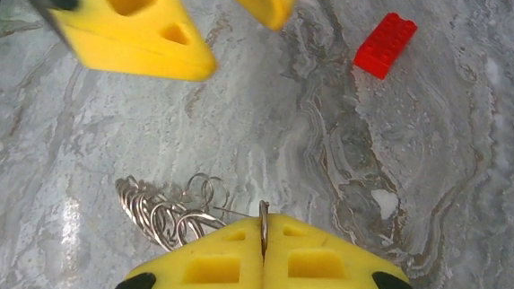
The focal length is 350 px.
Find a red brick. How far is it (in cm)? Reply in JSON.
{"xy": [383, 45], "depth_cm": 31.0}
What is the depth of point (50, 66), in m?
0.309
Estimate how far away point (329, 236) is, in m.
0.078
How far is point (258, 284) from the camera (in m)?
0.061
